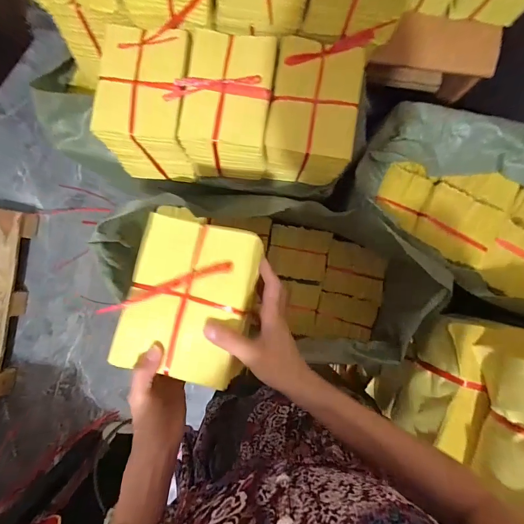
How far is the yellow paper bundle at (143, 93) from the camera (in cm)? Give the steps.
Opposite edges: (139, 28), (139, 178)
Real span ≈ 23.5 cm
Span in pixels = 178 − 28 = 150 px
Focal length ≈ 330 px
Distance = focal length × real span ÷ span in pixels = 330 × 23.5 ÷ 150 = 51.7 cm
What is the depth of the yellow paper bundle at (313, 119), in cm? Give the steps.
Opposite edges: (326, 44), (303, 183)
Real span ≈ 22.5 cm
Span in pixels = √((326 − 303)² + (183 − 44)²) = 141 px
Distance = focal length × real span ÷ span in pixels = 330 × 22.5 ÷ 141 = 52.7 cm
